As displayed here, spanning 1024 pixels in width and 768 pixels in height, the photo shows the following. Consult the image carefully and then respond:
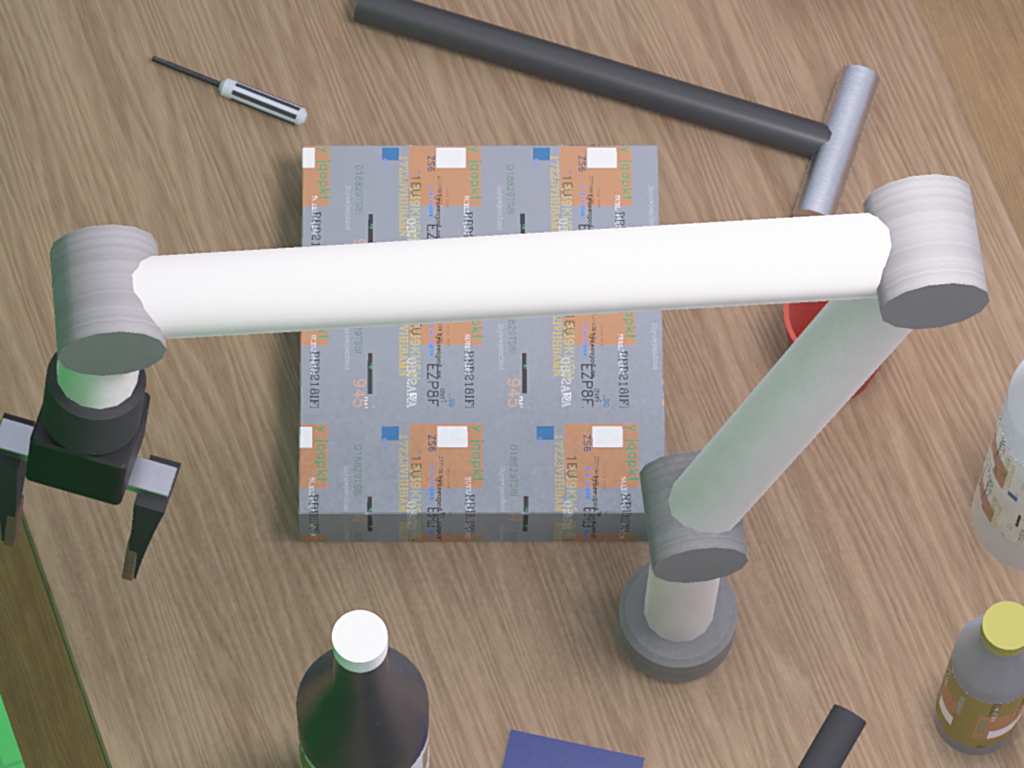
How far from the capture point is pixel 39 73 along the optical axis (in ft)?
9.222

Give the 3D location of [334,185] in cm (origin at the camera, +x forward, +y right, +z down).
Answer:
(272.8, -11.3, -12.6)

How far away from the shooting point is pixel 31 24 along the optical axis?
111.22 inches

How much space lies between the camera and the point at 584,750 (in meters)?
2.633

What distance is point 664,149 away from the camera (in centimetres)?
279.8

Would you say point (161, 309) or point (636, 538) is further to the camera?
point (636, 538)

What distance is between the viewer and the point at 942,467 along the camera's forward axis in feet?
8.904

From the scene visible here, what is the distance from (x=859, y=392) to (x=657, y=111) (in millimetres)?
232

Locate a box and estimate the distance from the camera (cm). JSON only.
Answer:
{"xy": [478, 389], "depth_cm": 267.4}

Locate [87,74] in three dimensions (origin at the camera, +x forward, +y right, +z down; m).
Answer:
(2.811, -0.278, -0.203)

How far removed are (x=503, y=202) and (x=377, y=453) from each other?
0.189 meters

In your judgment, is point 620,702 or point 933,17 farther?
point 933,17

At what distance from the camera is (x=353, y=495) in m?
2.645

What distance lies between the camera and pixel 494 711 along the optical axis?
264.5 cm

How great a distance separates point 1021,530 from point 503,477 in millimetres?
320

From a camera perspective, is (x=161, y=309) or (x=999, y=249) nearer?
(x=161, y=309)

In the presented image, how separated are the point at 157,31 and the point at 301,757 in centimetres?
56.4

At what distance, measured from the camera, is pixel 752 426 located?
235.2cm
